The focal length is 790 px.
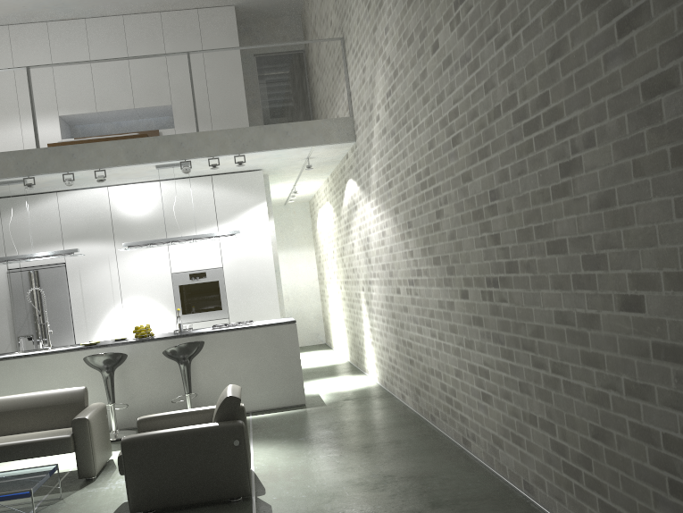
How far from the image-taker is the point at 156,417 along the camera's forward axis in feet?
19.8

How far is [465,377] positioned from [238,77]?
8.58 meters

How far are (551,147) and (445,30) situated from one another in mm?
1830

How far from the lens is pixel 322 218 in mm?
14363

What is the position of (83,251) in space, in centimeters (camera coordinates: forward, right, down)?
(1059, -347, -7)

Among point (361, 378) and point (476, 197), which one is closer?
point (476, 197)

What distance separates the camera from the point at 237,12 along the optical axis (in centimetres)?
1348

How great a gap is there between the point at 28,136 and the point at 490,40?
32.9ft

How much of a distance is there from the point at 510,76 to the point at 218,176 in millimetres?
7080

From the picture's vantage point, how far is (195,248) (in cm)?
1077

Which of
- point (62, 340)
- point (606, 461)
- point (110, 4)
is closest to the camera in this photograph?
point (606, 461)

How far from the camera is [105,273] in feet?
34.8

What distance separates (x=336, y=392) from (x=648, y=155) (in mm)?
7140

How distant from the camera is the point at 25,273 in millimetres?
10449

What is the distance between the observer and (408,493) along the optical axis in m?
5.05

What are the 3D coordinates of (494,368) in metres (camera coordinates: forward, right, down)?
(5.10, 0.98, 0.72)

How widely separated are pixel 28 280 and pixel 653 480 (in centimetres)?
910

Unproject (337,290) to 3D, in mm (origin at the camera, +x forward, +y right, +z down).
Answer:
(13308, -61, 566)

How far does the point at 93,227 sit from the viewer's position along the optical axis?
1062cm

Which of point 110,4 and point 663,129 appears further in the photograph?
point 110,4

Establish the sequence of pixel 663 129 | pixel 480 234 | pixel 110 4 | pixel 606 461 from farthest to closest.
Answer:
pixel 110 4, pixel 480 234, pixel 606 461, pixel 663 129

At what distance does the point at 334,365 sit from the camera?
1260 centimetres

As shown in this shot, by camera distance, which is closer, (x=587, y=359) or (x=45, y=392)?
(x=587, y=359)
